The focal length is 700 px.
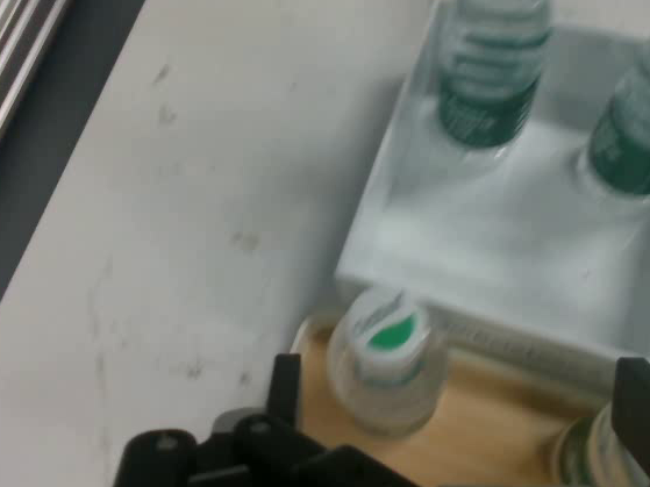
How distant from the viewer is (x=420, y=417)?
338 millimetres

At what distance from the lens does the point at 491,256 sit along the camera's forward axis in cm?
47.5

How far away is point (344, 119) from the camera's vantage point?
52.5 centimetres

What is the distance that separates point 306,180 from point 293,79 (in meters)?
0.086

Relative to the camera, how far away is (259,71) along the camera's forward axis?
54.8 cm

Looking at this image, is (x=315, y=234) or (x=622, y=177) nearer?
(x=622, y=177)

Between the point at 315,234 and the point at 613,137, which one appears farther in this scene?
the point at 315,234

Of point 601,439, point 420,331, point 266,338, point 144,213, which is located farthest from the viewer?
point 144,213

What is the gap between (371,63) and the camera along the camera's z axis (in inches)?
21.17

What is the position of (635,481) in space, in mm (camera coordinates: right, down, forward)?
(133, 102, 301)

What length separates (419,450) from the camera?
17.22 inches

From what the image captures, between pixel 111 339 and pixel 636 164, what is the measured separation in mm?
356

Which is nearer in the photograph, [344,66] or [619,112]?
[619,112]

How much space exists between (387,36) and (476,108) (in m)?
0.153

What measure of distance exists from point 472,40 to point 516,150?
148mm

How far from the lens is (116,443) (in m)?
0.464

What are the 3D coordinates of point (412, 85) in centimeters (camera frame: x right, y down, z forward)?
(5.8, -10.5, 46.5)

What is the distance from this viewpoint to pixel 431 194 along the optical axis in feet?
1.625

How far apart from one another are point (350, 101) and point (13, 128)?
278 mm

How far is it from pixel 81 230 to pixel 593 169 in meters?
0.358

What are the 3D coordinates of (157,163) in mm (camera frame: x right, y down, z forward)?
(-126, -60, 532)

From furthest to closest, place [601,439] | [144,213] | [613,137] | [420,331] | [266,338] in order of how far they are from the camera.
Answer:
[144,213] → [266,338] → [613,137] → [601,439] → [420,331]

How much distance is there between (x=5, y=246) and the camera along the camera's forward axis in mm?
544
